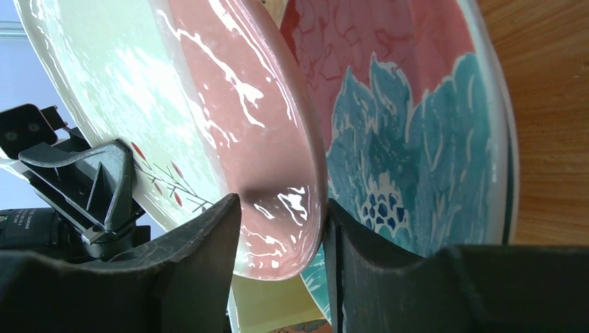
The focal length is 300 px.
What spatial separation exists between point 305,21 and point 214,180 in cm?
11.5

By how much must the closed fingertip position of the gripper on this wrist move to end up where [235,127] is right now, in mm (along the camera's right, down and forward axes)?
(-21, -36, -6)

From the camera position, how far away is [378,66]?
0.455ft

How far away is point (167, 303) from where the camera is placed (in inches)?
2.59

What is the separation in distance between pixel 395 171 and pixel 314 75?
0.095 meters

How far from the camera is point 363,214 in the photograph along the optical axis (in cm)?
16.5

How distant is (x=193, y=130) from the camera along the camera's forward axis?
17.0cm

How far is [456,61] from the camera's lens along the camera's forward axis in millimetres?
87

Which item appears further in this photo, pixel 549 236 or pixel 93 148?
pixel 93 148

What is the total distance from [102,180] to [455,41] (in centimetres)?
24.8

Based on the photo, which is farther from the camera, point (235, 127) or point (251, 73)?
point (235, 127)

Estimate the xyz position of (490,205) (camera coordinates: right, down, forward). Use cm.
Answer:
(5.2, 1.1, 7.8)

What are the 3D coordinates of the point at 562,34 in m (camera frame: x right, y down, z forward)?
(0.105, -0.051, 0.114)

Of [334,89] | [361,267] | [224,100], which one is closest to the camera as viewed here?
[361,267]

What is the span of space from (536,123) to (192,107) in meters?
0.163

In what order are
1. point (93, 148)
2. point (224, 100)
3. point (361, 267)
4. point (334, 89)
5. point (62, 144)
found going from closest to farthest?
point (361, 267) → point (224, 100) → point (334, 89) → point (93, 148) → point (62, 144)

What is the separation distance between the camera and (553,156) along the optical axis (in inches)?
4.78

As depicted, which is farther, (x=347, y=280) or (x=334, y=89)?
(x=334, y=89)

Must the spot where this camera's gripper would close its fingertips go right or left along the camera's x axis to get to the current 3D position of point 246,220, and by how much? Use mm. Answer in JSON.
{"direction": "left", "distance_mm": 20}

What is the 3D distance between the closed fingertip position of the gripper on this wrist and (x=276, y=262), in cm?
4.0

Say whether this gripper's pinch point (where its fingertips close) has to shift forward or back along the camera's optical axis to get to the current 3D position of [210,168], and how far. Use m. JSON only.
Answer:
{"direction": "forward", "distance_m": 0.025}

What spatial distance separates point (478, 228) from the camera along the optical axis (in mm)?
83

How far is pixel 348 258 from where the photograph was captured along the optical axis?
0.072 m

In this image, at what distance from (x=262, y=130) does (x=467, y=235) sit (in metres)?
0.086

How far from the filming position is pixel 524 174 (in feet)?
0.434

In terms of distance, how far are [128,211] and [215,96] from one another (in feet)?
0.515

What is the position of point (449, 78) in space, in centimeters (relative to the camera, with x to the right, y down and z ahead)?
(4.9, -2.7, 9.2)
